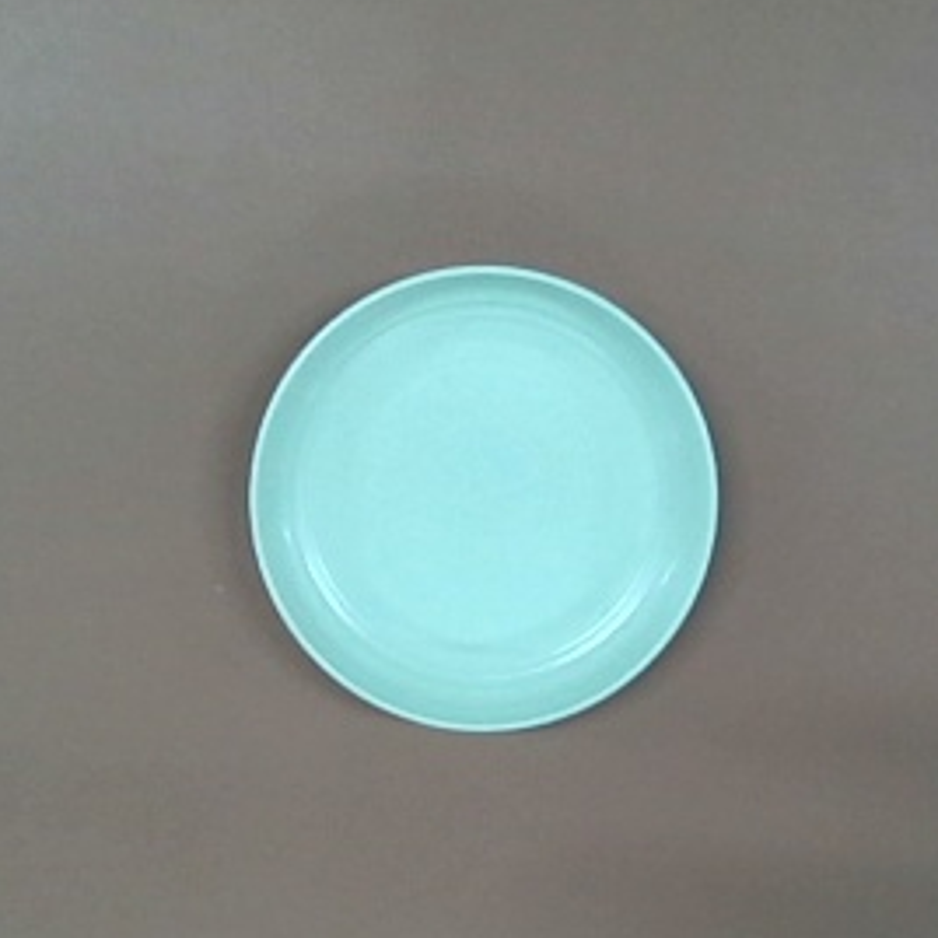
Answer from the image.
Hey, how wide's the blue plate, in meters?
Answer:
roughly 0.198 m
